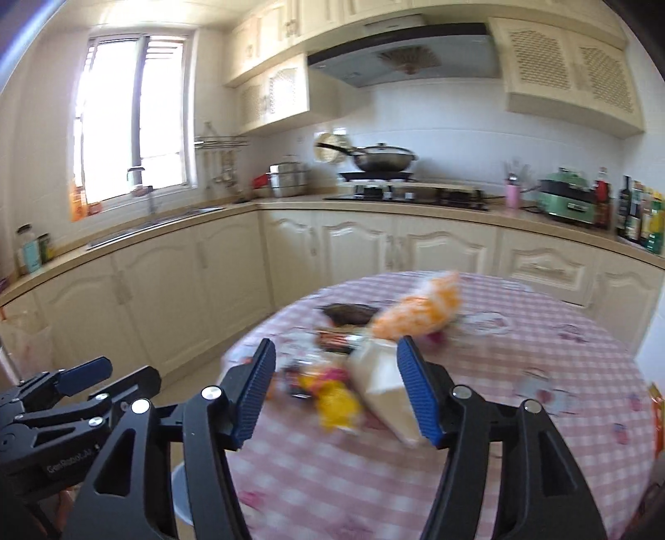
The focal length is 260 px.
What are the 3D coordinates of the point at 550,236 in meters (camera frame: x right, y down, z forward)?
(0.720, -0.142, 0.624)

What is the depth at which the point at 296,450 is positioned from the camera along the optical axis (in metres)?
0.172

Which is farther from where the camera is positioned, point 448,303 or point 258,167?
point 258,167

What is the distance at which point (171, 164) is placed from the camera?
4.824 feet

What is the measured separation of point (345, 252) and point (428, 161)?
2.475 ft

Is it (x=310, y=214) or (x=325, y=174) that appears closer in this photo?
(x=310, y=214)

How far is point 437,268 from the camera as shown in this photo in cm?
92.5

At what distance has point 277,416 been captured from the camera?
0.206 meters

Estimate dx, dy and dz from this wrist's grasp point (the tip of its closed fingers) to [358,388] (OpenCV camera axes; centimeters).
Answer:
(1.7, 5.2, 6.5)

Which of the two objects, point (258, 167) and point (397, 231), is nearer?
point (397, 231)

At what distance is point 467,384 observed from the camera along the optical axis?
0.730 feet

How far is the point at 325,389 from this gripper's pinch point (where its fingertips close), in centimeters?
8.7

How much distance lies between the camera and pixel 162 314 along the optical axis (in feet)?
3.312

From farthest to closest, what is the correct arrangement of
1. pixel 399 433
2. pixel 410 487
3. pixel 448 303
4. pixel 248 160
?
pixel 248 160
pixel 448 303
pixel 399 433
pixel 410 487

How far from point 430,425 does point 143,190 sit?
1.657 meters

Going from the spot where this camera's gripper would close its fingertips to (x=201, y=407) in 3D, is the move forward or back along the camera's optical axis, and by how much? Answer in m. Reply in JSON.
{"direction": "back", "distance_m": 0.064}

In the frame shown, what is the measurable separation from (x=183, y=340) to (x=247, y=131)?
150.9cm

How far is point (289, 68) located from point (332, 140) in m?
0.609

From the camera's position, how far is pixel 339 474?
0.492 feet

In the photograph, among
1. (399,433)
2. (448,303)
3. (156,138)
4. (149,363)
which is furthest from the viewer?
(156,138)

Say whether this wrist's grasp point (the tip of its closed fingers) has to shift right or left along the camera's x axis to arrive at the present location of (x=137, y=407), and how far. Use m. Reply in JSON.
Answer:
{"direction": "left", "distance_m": 0.068}

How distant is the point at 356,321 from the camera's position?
13.20 inches

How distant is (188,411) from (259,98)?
1.979m

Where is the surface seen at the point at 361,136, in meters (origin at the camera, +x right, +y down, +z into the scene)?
(0.171, -0.916, 1.474)

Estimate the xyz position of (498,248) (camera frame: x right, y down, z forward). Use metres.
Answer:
(0.569, -0.105, 0.758)

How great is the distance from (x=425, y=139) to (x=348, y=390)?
4.854ft

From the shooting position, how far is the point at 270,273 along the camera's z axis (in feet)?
5.051
